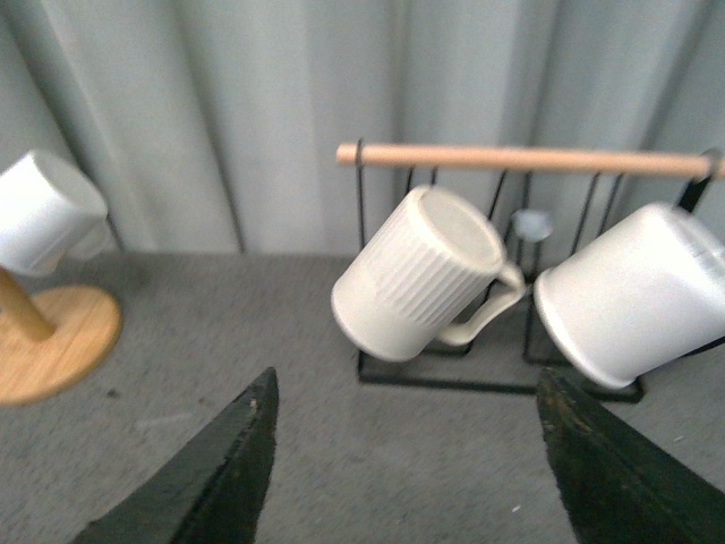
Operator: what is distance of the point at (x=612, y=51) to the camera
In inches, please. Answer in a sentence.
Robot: Relative to the camera, the point at (x=612, y=51) sits at a depth of 14.2 inches.
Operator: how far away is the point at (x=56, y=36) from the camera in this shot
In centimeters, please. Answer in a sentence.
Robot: Relative to the camera, the point at (x=56, y=36) sits at a depth of 34.0 centimeters.
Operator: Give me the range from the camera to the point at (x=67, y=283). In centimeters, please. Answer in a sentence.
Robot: Relative to the camera, the point at (x=67, y=283) sits at a depth of 48.0 centimeters.
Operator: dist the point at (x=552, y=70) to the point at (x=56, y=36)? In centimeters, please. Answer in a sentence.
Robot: The actual distance between the point at (x=552, y=70) and the point at (x=56, y=36) is close to 40.0 centimeters.
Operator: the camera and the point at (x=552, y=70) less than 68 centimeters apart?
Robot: yes
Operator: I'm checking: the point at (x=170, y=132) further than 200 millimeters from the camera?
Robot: yes
